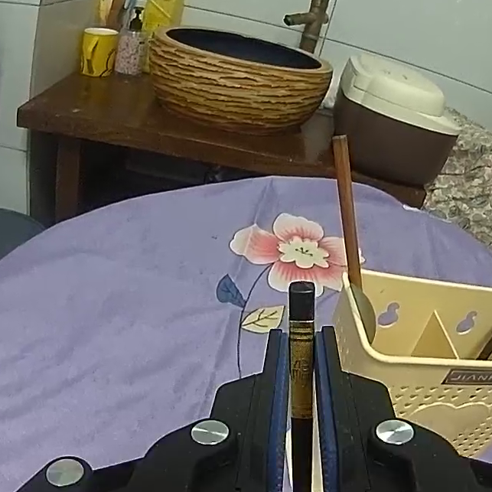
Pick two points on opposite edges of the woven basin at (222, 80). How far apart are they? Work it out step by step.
True size ≈ 33.5 cm
Edge pixels: (150, 66), (321, 99)
Size in the image = √((321 - 150)² + (99 - 66)²) = 174 px
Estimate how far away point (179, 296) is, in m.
0.431
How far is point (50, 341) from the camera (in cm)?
33.4
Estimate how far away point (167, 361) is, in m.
0.360
